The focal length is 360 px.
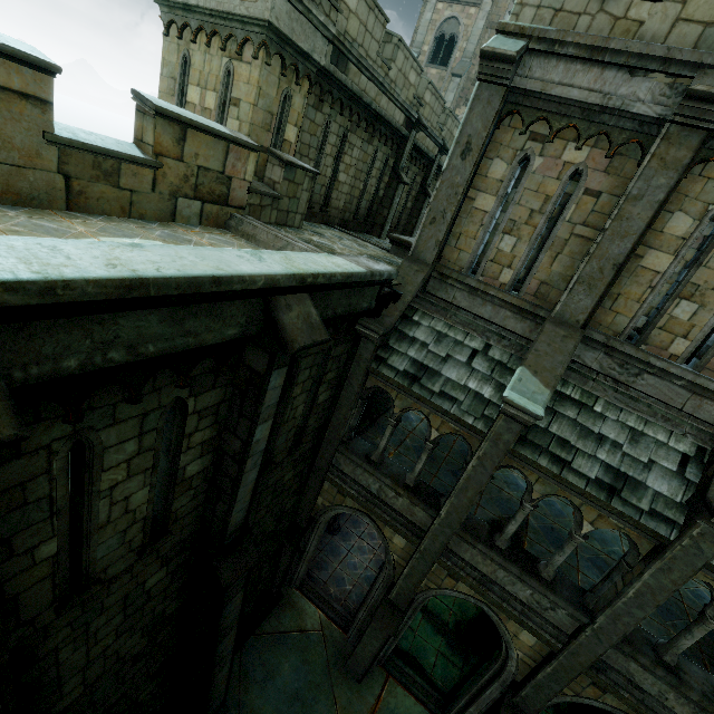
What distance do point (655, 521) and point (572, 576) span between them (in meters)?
4.01

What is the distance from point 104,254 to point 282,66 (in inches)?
325

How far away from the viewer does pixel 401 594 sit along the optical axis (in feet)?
28.5

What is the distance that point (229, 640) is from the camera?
23.7 feet

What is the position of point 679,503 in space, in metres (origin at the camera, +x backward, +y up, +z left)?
(-5.95, -2.44, -5.38)

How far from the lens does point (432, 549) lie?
26.2 ft

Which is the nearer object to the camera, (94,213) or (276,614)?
(94,213)

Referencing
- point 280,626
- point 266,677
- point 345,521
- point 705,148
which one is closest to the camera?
point 705,148

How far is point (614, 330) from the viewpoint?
22.1 feet

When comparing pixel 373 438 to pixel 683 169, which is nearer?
pixel 683 169

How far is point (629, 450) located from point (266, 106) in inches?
421

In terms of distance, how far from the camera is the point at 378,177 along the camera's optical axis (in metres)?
14.2

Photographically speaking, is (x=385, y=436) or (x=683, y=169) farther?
(x=385, y=436)

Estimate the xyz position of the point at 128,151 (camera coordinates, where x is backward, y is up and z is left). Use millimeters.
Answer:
(-5707, 3290, 3647)

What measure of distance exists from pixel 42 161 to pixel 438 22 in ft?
104

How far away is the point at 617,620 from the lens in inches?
251

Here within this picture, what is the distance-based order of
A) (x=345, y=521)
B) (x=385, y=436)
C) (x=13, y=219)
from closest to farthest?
(x=13, y=219)
(x=385, y=436)
(x=345, y=521)

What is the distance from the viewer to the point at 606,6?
5691mm

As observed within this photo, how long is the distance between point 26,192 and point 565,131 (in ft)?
28.3

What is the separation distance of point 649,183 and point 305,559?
12.2 metres

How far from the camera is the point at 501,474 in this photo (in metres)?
11.7

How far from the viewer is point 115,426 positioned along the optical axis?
3598 millimetres

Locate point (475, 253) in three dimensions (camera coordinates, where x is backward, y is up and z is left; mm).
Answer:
(-7625, 2204, -2538)
